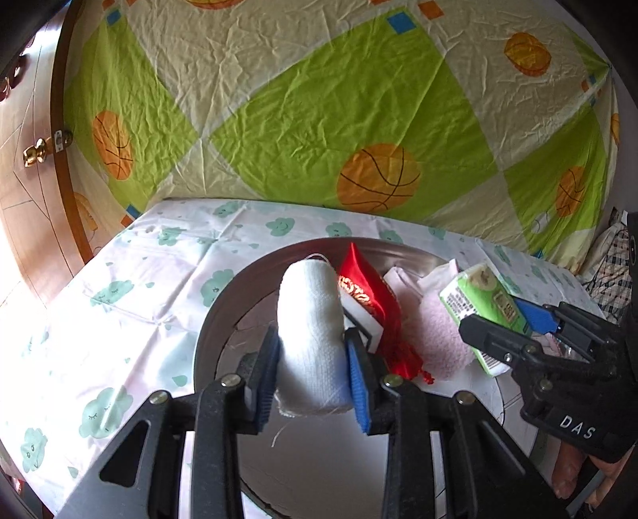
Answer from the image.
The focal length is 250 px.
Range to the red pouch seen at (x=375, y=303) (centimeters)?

Roughly 18.1 centimeters.

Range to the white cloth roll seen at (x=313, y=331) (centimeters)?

Roughly 10.5 centimeters.

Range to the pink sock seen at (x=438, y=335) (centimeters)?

Roughly 18.0 centimeters.

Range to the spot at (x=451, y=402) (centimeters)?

Roughly 6.7 centimeters.

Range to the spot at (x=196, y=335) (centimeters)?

Roughly 21.1 centimeters.

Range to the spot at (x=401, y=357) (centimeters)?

Roughly 16.9 centimeters.

